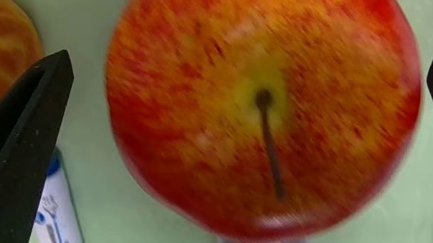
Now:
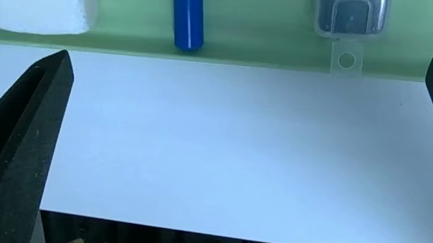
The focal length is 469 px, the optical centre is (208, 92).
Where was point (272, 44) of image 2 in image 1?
out of view
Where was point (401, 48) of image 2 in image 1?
out of view
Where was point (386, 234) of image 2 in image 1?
out of view
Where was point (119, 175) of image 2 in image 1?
out of view
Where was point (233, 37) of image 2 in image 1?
out of view
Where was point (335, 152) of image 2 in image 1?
out of view
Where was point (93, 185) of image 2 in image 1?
out of view
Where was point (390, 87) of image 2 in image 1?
out of view
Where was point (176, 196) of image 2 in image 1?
out of view
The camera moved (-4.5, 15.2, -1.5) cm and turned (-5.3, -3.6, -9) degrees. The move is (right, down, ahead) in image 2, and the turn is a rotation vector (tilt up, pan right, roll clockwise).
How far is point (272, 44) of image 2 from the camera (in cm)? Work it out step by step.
Same point in image 1: out of view, so can't triangulate
Depth ≈ 26.0 cm
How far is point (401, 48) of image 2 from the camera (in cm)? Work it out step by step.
Same point in image 1: out of view, so can't triangulate
Depth ≈ 24.9 cm
